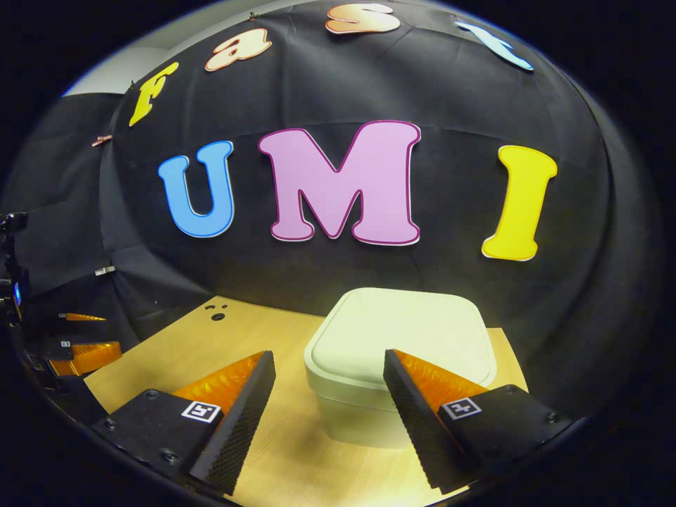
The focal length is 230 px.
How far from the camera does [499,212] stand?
0.38 metres

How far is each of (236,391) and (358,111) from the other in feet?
1.65

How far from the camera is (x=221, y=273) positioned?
2.334 feet

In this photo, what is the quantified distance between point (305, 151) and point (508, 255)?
532 mm

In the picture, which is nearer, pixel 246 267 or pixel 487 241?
pixel 487 241

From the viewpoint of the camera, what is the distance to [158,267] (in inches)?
27.90

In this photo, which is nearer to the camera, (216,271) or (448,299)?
(448,299)

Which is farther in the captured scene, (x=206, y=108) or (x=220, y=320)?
(x=220, y=320)

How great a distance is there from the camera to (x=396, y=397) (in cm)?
10.0

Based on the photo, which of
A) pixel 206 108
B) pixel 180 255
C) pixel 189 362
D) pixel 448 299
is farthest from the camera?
pixel 180 255

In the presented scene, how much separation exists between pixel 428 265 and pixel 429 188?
0.658ft

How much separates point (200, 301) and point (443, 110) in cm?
110.7

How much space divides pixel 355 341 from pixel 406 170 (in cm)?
36.3

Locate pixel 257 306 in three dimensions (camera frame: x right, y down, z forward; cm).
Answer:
(-30.9, 23.2, 80.6)

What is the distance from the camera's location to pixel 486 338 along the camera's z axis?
0.671 ft

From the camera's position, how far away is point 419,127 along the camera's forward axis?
0.35 meters

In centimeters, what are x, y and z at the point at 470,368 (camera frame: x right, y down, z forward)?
(13.4, 12.7, 16.7)

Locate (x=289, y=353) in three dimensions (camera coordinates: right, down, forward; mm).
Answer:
(-132, 313, 554)

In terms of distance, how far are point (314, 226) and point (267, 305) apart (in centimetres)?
43.2

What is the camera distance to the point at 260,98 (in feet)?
1.27

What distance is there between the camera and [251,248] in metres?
0.61

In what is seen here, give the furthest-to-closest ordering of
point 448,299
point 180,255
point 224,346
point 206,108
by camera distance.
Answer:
1. point 180,255
2. point 224,346
3. point 206,108
4. point 448,299

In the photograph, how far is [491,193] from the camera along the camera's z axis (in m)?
0.37
